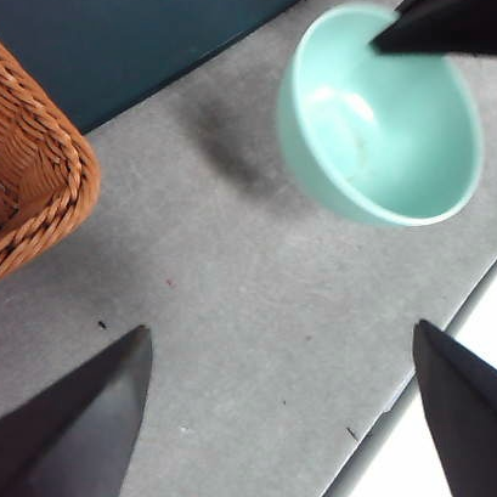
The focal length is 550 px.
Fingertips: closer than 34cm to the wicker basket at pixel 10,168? yes
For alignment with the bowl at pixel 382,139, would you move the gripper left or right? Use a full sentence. Compared with the jaws, the bowl at pixel 382,139 is off to the right.
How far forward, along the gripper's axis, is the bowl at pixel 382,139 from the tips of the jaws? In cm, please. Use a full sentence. Counting only the direction the gripper points, the bowl at pixel 382,139 is ahead of the jaw tips by 24.7cm.
